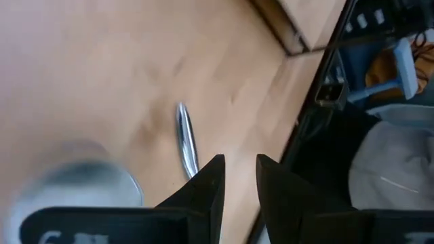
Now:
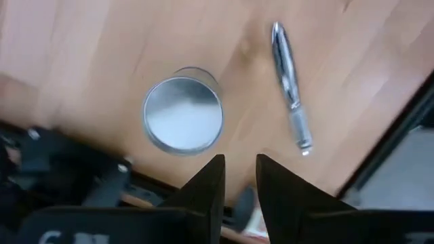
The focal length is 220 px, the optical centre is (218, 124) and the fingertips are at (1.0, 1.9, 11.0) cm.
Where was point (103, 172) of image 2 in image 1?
out of view
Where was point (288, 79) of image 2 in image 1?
[190, 157]
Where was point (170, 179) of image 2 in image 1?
out of view
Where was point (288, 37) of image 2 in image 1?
[189, 119]
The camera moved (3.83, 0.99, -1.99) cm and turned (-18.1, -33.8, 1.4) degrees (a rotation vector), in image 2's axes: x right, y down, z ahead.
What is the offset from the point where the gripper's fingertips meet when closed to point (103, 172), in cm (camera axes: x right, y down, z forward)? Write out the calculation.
Same point in image 1: out of view, so can't triangulate
Depth ≈ 27.3 cm
Right of the camera ≈ -14.5 cm
Down from the camera ≈ 6.1 cm
From the fingertips = (right, down, depth) − fingertips = (-14.5, 6.1, 27.3) − (1.0, 1.9, 11.0) = (-15.5, 4.2, 16.3) cm
Would the fingertips close on that exact spot? no
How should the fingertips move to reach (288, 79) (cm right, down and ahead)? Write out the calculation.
Same point in image 1: (190, 157)
Lens distortion: small
Without the rotation = (190, 157) rotated by (18.1, 33.8, -1.4) degrees = (329, 83)
Parallax in x = 329 − 288 = 41 px
Pixels from centre = 329 − 218 = 111 px
Depth = (focal length × move right − pixels from centre × move ahead) ÷ parallax = (220 × 3.83 − 111 × (-1.99)) ÷ 41 = (842.6 − (-220.89)) ÷ 41 = 1063.49 ÷ 41 = 25.9 cm
Right of the camera = (x − centre x) × depth ÷ focal length = (288 − 218) × 25.9 ÷ 220 = 8.2 cm
Down from the camera = (y − centre y) × depth ÷ focal length = (79 − 124) × 25.9 ÷ 220 = -5.3 cm
From the fingertips = (right, down, depth) − fingertips = (8.2, -5.3, 25.9) − (1.0, 1.9, 11.0) = (7.2, -7.2, 14.9) cm
Would the fingertips close on that exact spot? no
